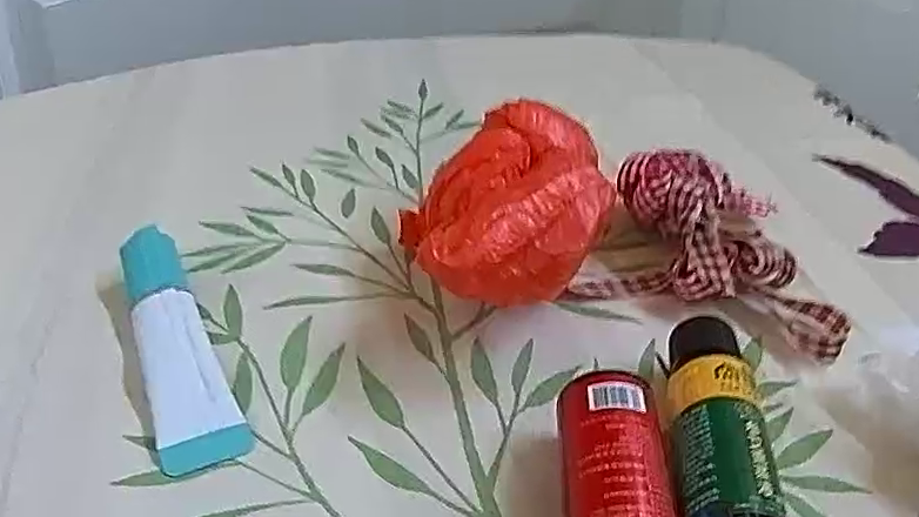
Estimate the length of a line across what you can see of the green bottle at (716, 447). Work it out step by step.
Physical size ≈ 2.3 cm
Edge pixels: (670, 458), (768, 436)
Size in the image = sqrt((768 - 670)^2 + (458 - 436)^2) = 100 px
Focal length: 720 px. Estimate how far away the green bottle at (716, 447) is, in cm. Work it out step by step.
Depth = focal length * physical size / size in the image = 720 * 2.3 / 100 = 16.6 cm
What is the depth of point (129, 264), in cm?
19.3
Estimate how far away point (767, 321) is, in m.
0.22
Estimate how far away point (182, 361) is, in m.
0.17
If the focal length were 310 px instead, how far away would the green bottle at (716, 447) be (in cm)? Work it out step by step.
Depth = focal length * physical size / size in the image = 310 * 2.3 / 100 = 7.1 cm
